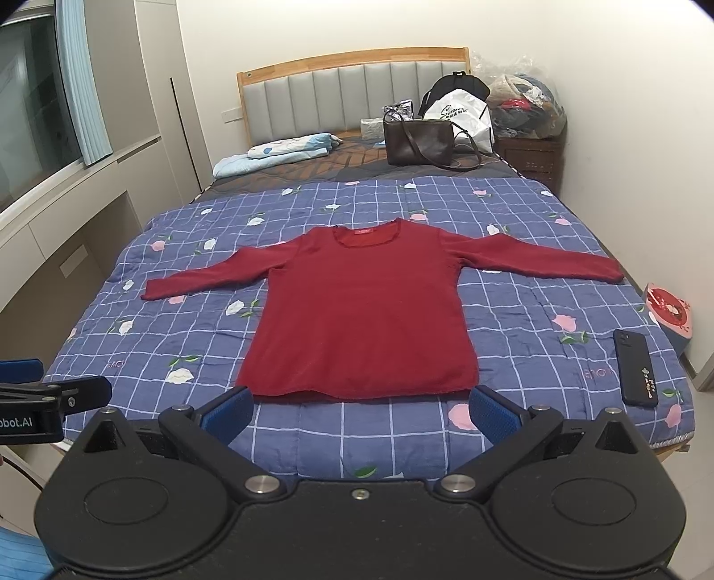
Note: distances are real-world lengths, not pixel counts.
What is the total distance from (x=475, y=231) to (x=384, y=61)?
62.75 inches

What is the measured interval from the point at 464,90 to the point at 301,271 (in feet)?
4.907

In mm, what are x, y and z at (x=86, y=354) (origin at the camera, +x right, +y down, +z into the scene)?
(-683, 117, 610)

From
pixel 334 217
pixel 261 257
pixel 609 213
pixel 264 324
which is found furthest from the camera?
pixel 609 213

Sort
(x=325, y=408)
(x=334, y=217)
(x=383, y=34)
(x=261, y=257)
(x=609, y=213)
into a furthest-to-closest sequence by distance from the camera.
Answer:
(x=383, y=34) > (x=609, y=213) > (x=334, y=217) > (x=261, y=257) > (x=325, y=408)

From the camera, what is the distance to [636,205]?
3.940ft

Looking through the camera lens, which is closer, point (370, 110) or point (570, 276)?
point (570, 276)

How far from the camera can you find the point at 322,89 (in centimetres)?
175.7

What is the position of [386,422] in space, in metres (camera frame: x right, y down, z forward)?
(0.034, 0.161, 0.449)

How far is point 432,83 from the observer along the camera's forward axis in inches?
66.86

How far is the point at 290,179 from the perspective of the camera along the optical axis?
1.403 meters

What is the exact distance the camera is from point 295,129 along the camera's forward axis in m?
1.924

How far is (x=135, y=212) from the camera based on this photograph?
58.68 inches

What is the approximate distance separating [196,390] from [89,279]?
185.1cm

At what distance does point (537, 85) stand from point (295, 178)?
165.4 centimetres

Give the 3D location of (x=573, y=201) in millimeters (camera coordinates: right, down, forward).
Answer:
(1423, -716, 1839)

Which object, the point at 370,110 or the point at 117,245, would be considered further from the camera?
the point at 370,110

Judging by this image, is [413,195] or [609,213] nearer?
[413,195]

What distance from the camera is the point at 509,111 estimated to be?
1.645 metres

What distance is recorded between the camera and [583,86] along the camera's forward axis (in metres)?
1.324

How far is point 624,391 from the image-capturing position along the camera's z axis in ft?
1.317

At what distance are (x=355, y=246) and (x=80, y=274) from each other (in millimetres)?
1902

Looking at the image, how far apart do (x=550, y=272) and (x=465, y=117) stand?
112.0 centimetres
